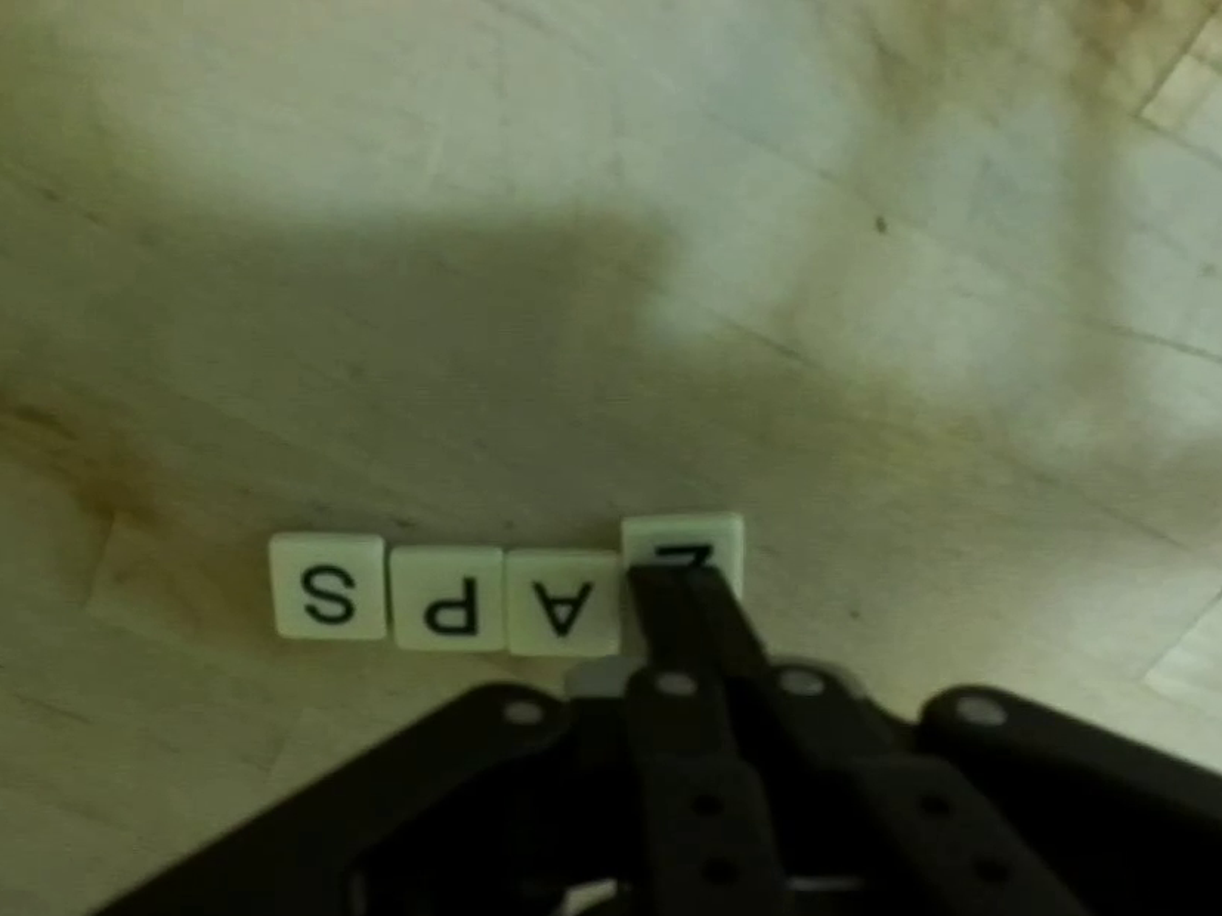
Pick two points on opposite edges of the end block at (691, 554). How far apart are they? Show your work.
Real span ≈ 1.9 cm
Edge pixels: (622, 554), (743, 554)
Span in pixels = 743 - 622 = 121 px
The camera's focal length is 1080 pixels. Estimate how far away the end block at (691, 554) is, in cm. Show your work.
Depth = focal length · real span / span in pixels = 1080 · 1.9 / 121 = 17.0 cm
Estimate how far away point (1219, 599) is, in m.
0.173
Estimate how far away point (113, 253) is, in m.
0.157
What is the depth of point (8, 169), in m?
0.152
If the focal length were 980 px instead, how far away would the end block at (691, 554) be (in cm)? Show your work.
Depth = focal length · real span / span in pixels = 980 · 1.9 / 121 = 15.4 cm
